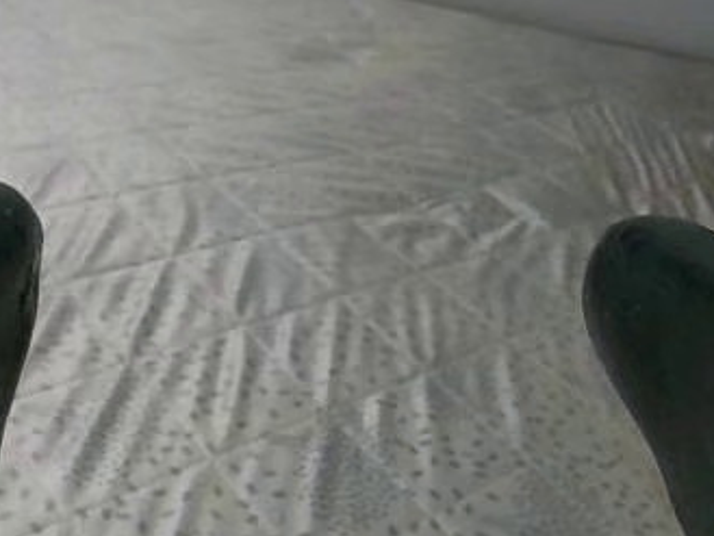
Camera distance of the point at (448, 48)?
123.4 cm.
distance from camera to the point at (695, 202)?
102.6 cm.
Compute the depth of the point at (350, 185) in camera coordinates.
87.5 cm.
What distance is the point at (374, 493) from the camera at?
58.0 cm.
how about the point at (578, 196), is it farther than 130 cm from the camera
No.
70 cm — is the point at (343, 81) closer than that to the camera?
No.
